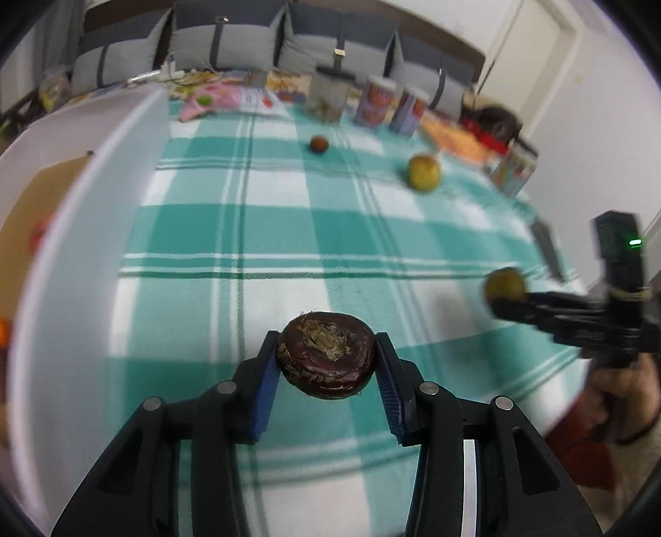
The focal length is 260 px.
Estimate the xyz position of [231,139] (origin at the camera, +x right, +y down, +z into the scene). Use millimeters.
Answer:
(-159, -211, 362)

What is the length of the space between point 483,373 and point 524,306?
0.334 ft

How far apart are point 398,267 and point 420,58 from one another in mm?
1428

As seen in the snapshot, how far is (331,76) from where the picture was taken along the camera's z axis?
40.1 cm

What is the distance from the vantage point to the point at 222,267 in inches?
8.86

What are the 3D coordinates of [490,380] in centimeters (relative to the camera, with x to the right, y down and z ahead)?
(17.6, 12.1, 22.5)

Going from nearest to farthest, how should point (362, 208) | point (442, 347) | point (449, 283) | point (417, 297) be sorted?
point (442, 347)
point (417, 297)
point (449, 283)
point (362, 208)

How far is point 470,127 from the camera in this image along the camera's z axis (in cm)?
119.9

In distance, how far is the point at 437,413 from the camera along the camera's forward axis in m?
0.065

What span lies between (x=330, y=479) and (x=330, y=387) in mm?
114

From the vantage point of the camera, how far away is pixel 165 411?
6.1 centimetres

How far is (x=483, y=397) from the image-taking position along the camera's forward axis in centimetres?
21.1

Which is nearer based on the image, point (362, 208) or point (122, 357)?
point (122, 357)

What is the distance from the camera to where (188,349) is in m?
0.173

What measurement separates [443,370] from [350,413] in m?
0.104

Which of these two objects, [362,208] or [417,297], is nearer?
[417,297]

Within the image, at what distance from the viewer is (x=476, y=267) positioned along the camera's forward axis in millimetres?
327

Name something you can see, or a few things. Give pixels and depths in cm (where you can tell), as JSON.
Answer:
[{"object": "flat dark brown fruit", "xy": [327, 360], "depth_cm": 10.2}, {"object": "small brown fruit", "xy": [319, 144], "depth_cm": 37.3}, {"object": "jar", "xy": [330, 96], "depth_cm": 43.7}, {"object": "yellow-green fruit", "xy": [424, 172], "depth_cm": 36.6}, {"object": "white box wall", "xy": [91, 230]}]
